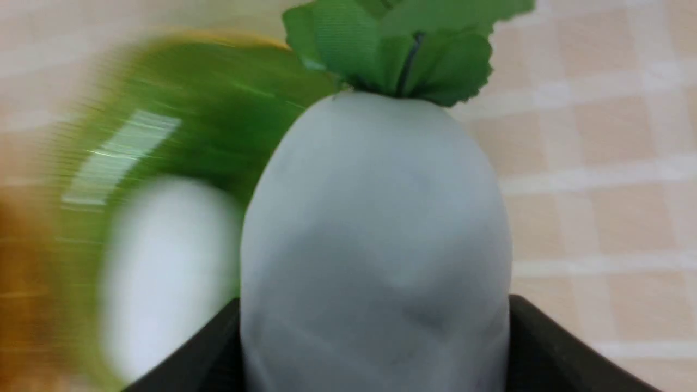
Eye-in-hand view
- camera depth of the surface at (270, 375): 95mm
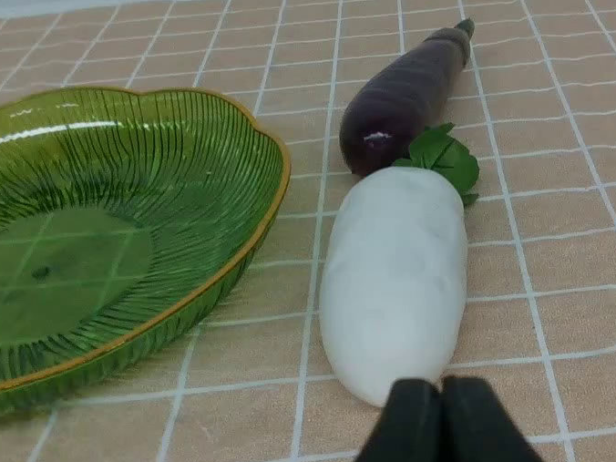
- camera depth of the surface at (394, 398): 107mm
